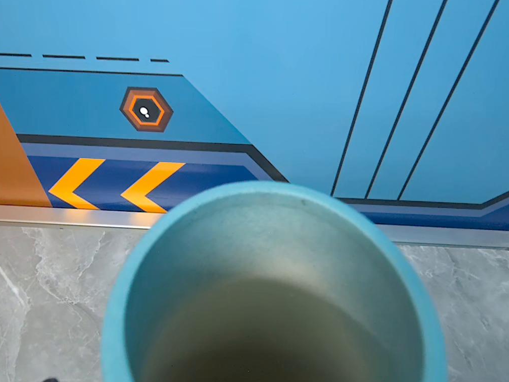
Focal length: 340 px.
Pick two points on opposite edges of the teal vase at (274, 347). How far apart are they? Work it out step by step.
Physical span ≈ 6.8 cm
Edges: (101, 347), (444, 347)
Span in pixels = 444 − 101 = 343 px
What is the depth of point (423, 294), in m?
0.07
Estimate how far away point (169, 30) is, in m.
0.26
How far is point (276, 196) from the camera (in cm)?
8.9
